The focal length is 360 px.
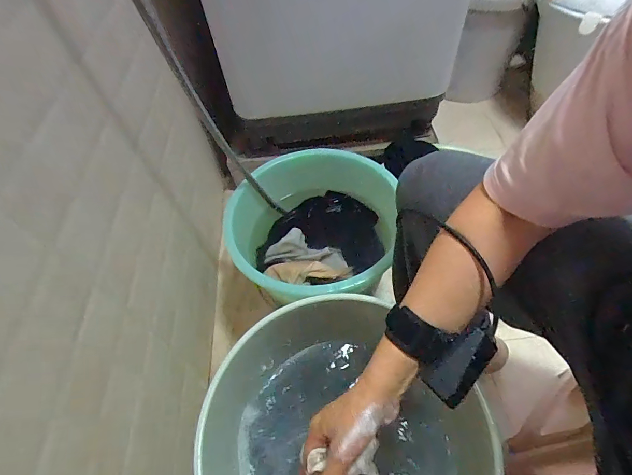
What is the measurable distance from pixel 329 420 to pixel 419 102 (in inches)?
32.88

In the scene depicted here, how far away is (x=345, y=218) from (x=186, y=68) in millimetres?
461

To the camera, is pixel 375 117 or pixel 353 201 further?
pixel 375 117

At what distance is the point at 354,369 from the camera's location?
57.2cm

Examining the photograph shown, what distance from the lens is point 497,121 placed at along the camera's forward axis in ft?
4.392

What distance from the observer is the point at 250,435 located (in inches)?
20.34

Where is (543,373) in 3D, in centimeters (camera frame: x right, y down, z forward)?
(45.8, 27.3, 71.4)

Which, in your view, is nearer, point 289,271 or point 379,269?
point 379,269

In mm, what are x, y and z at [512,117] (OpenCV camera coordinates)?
(741, -453, 1343)

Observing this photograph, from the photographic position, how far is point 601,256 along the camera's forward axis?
38.1cm

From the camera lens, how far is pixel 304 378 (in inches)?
22.52

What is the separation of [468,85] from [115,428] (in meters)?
1.309

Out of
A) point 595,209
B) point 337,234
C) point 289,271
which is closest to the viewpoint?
point 595,209

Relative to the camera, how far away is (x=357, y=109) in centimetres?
91.5

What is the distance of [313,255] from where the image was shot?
72.6 centimetres

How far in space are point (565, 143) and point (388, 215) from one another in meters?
0.523

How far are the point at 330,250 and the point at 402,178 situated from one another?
0.294m

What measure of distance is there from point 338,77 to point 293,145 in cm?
30.2

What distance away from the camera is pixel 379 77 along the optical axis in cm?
81.7

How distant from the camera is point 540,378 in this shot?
0.716 meters

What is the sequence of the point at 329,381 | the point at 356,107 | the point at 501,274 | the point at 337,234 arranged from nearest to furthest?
the point at 501,274
the point at 329,381
the point at 337,234
the point at 356,107

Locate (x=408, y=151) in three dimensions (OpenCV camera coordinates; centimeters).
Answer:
(27.7, -25.7, 106.5)

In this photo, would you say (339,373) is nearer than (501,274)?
No
